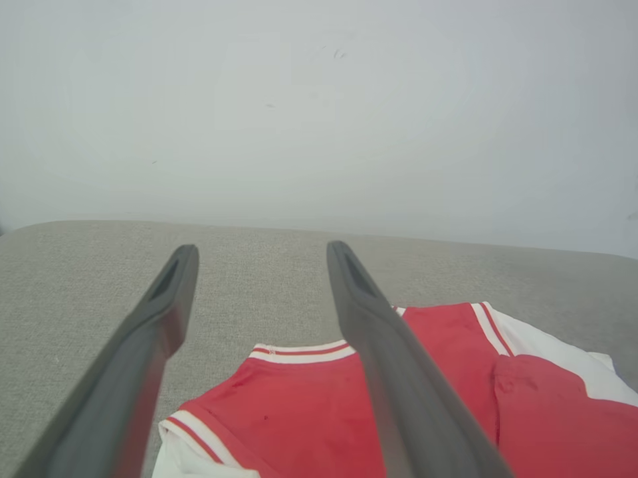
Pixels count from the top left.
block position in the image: no block in this image
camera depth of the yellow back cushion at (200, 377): no yellow back cushion in this image
